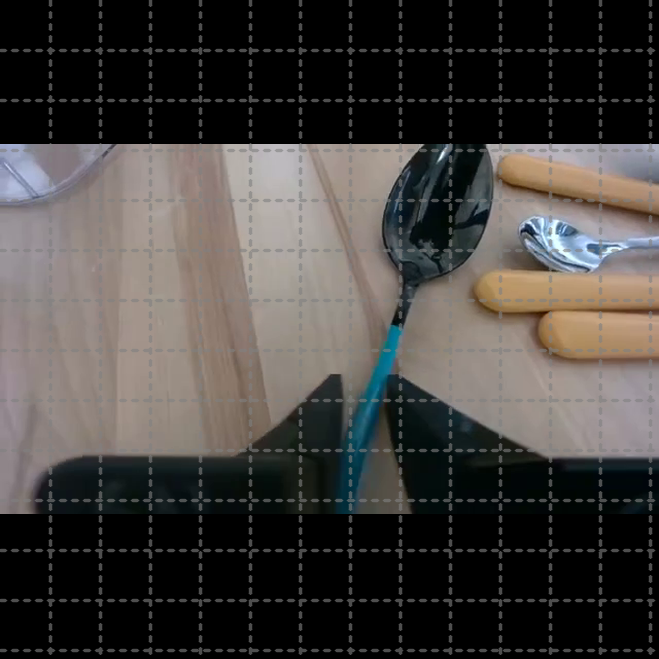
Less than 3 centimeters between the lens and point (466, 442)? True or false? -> False
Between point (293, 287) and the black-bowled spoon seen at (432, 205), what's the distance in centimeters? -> 5.6
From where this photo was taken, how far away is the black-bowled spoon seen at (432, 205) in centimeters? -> 11.3
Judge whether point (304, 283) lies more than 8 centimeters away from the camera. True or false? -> True
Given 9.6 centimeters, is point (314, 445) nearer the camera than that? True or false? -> True
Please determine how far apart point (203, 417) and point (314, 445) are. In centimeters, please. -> 4.8
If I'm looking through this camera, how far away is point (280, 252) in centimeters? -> 12.1
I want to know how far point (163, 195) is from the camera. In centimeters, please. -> 13.6
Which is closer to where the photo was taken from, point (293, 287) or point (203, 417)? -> point (203, 417)
